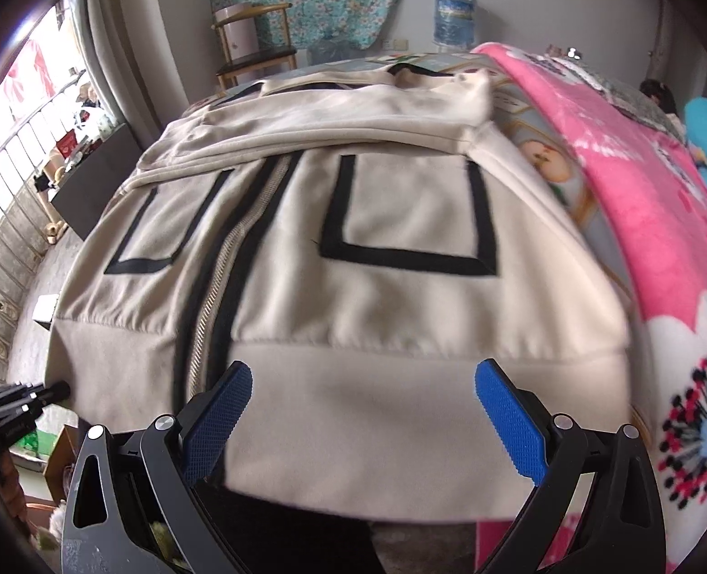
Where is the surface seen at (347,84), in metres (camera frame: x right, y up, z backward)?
(-0.010, 0.267, -0.297)

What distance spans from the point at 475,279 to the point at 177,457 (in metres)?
0.160

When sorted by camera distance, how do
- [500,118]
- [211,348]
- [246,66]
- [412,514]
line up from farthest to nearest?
[246,66], [500,118], [211,348], [412,514]

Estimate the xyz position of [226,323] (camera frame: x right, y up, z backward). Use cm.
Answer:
(-7.0, -2.0, -14.2)

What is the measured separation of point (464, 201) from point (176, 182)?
277mm

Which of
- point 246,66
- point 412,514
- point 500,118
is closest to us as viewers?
point 412,514

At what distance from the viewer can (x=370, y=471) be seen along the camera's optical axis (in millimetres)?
104

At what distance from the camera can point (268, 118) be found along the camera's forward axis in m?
0.281

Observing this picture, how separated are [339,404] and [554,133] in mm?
341

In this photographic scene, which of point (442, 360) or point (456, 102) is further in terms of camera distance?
point (456, 102)

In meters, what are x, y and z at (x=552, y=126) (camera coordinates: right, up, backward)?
(0.243, 0.201, -0.236)

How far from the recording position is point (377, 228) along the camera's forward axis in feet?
0.578

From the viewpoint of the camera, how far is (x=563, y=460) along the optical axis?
45 mm

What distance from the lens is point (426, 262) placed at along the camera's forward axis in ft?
0.519

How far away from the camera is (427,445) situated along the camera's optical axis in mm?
107

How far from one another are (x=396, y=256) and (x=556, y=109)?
389 millimetres

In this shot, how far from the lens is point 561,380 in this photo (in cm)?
10.8

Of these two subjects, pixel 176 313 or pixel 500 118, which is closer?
pixel 176 313

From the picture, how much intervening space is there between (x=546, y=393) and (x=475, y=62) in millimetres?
567

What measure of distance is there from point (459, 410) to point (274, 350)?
9.3 cm

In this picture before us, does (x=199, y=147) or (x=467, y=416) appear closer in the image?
(x=467, y=416)

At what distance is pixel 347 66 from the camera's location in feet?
1.425

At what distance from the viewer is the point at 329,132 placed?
210mm
